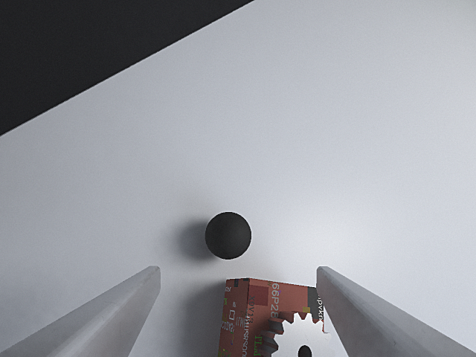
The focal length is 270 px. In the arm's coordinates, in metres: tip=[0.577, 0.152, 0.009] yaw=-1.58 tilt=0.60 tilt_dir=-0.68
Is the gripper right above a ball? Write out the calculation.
Ball: pixel (227, 235)
Where the gripper would land if it went straight down: (195, 281)
Offset right in the image ≈ 0.015 m
Offset up in the image ≈ 0.036 m
Image right, in the arm's axes = (cos(yaw), sin(yaw)) = (cos(-1.58), sin(-1.58)) = (-0.009, -1.000)
Image up, in the arm's axes = (-sin(yaw), cos(yaw)) = (1.000, -0.009)
Move = offset right × image right + offset up × image up = 0.015 × (-0.009, -1.000) + 0.036 × (1.000, -0.009) = (0.036, -0.015) m
Target = tip + move = (0.577, 0.152) + (0.036, -0.015) = (0.613, 0.137) m
Length of the move = √(0.036² + (-0.015)²) = 0.039 m
Lined up (within 0.02 m)? 0.039 ≥ 0.02, so no
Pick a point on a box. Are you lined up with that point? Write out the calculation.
Box: pixel (256, 309)
Where the gripper would land if it went straight down: (195, 281)
Offset right in the image ≈ 0.035 m
Offset up in the image ≈ -0.021 m
Image right, in the arm's axes = (cos(yaw), sin(yaw)) = (cos(-1.58), sin(-1.58)) = (-0.009, -1.000)
Image up, in the arm's axes = (-sin(yaw), cos(yaw)) = (1.000, -0.009)
Move = offset right × image right + offset up × image up = 0.035 × (-0.009, -1.000) + (-0.021) × (1.000, -0.009) = (-0.021, -0.035) m
Target = tip + move = (0.577, 0.152) + (-0.021, -0.035) = (0.556, 0.117) m
Length of the move = √((-0.021)² + (-0.035)²) = 0.041 m
Lined up (within 0.02 m)? 0.041 ≥ 0.02, so no
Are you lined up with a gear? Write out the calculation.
Gear: pixel (295, 336)
Where the gripper would land if it went straight down: (195, 281)
Offset right in the image ≈ 0.054 m
Offset up in the image ≈ -0.037 m
Image right, in the arm's axes = (cos(yaw), sin(yaw)) = (cos(-1.58), sin(-1.58)) = (-0.009, -1.000)
Image up, in the arm's axes = (-sin(yaw), cos(yaw)) = (1.000, -0.009)
Move = offset right × image right + offset up × image up = 0.054 × (-0.009, -1.000) + (-0.037) × (1.000, -0.009) = (-0.037, -0.054) m
Target = tip + move = (0.577, 0.152) + (-0.037, -0.054) = (0.540, 0.098) m
Length of the move = √((-0.037)² + (-0.054)²) = 0.065 m
Lined up (within 0.02 m)? 0.065 ≥ 0.02, so no
